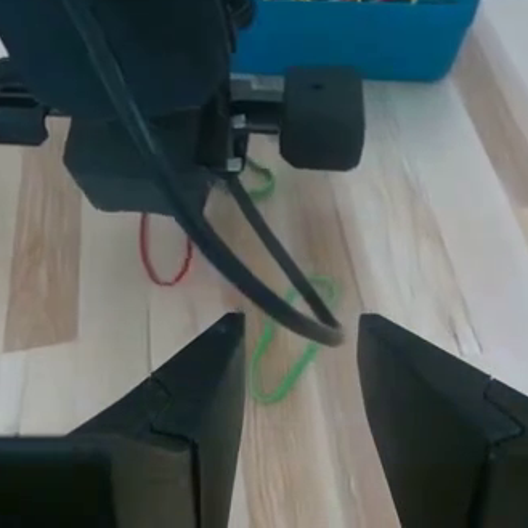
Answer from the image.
distance left right from fingers to the teal bin at [397, 39]? Answer in a sentence.
=> The sideways correction needed to align the end effector with the teal bin at [397, 39] is 7.8cm right.
Vertical offset of the teal bin at [397, 39] w.r.t. gripper axis, end-effector frame. Answer in a sentence.
=> In the end effector frame, the vertical misalignment between the approach axis and the teal bin at [397, 39] is 6.1cm up.
What's the along-axis gap between the gripper tips and the teal bin at [397, 39]? Answer in a sentence.
=> The gripper's remaining advance to be level with the teal bin at [397, 39] is 25.3cm.
